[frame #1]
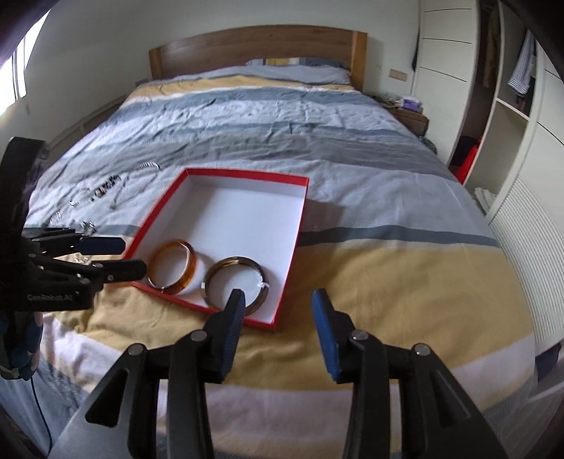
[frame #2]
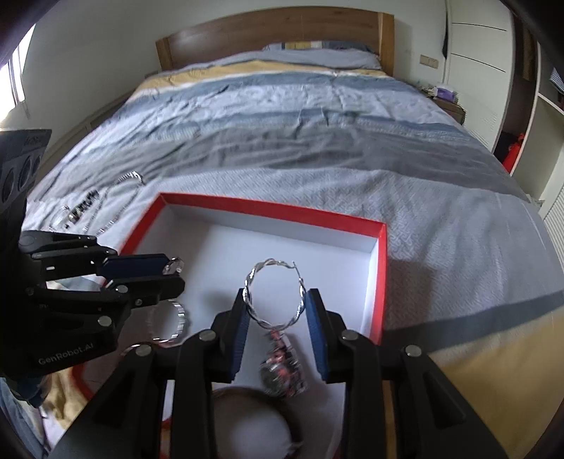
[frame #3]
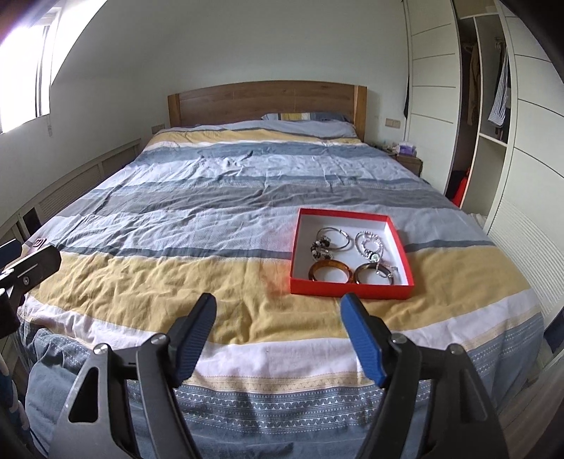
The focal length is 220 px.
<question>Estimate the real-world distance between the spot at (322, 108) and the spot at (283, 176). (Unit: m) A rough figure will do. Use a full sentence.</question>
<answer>The 3D distance between the spot at (322, 108) and the spot at (283, 176) comes to 1.33 meters.</answer>
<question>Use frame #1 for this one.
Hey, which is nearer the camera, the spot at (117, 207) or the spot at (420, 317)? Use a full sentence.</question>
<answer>Looking at the spot at (117, 207) and the spot at (420, 317), what sits nearer the lens is the spot at (420, 317).</answer>
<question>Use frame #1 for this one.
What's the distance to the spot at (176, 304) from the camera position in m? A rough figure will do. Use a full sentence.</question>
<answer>The spot at (176, 304) appears at a camera distance of 0.22 meters.</answer>
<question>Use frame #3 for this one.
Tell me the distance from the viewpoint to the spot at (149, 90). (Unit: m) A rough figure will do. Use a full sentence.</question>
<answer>The camera is separated from the spot at (149, 90) by 1.54 meters.</answer>
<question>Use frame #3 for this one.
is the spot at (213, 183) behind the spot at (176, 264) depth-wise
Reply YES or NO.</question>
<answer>YES</answer>
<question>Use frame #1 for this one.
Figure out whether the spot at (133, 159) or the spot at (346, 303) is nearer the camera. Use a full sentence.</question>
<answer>Out of the spot at (346, 303) and the spot at (133, 159), closest to the camera is the spot at (346, 303).</answer>
